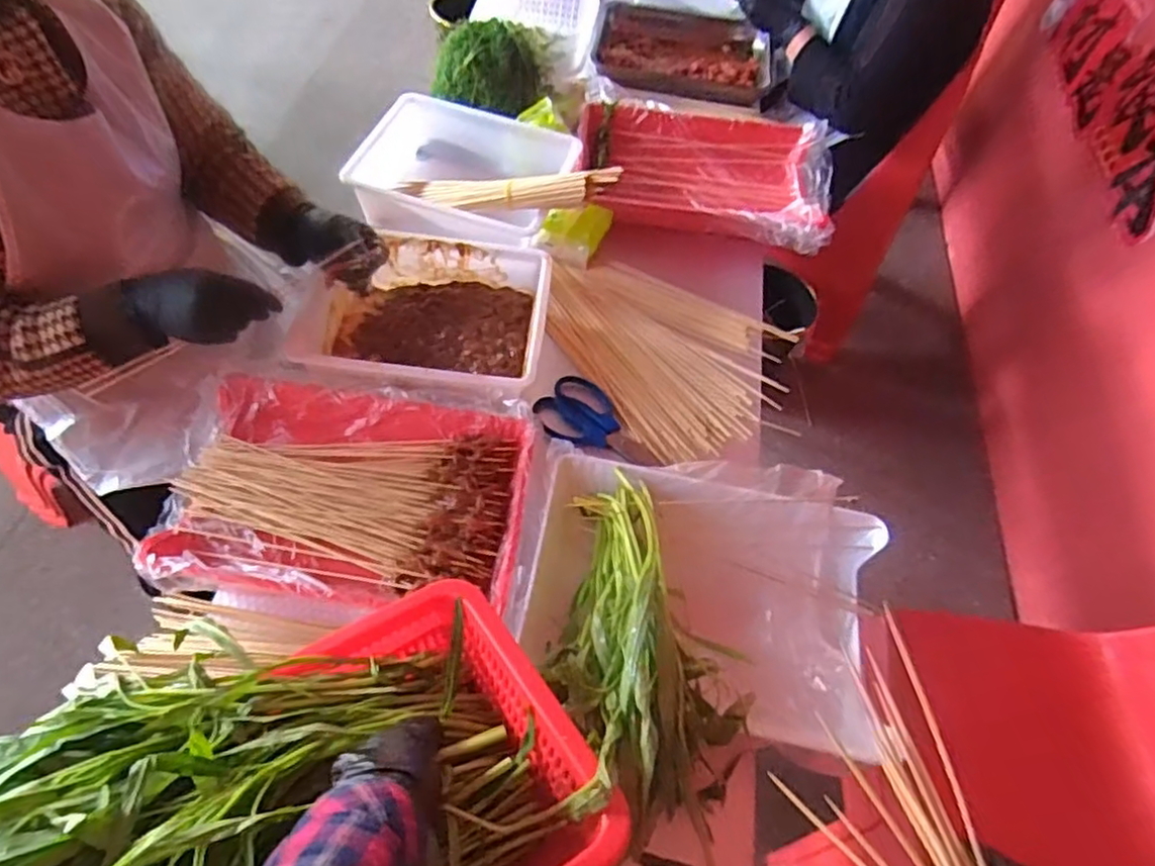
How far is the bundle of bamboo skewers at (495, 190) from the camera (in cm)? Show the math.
Edges: (397, 190), (623, 173)
Actual size ≈ 32.9 cm
Size in the image = √((623 - 397)² + (190 - 173)²) = 227 px
Focal length ≈ 680 px
Depth = focal length × actual size / size in the image = 680 × 32.9 / 227 = 98.6 cm
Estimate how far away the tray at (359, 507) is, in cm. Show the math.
Edges: (175, 482), (522, 524)
Actual size ≈ 41.1 cm
Size in the image = √((522 - 175)² + (524 - 482)²) = 350 px
Depth = focal length × actual size / size in the image = 680 × 41.1 / 350 = 79.9 cm
